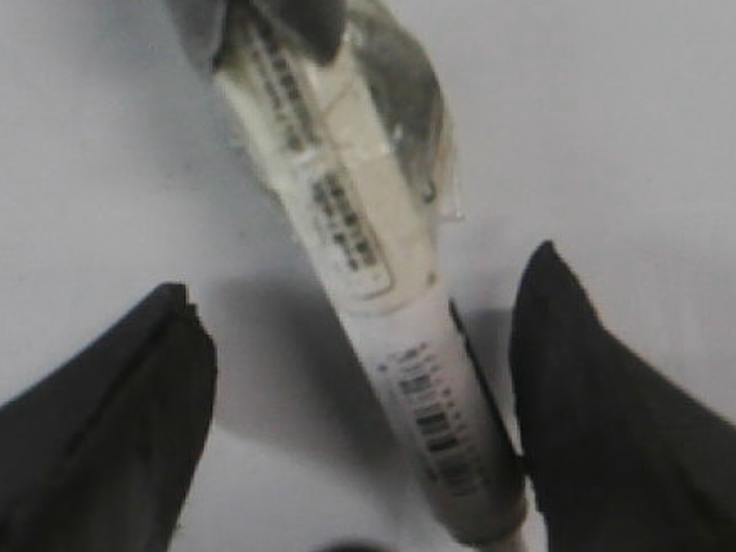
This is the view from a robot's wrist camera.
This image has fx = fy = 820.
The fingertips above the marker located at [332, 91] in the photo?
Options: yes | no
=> no
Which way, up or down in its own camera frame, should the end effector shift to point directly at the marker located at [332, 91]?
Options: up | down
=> up
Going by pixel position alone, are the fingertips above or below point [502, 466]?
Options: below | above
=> above
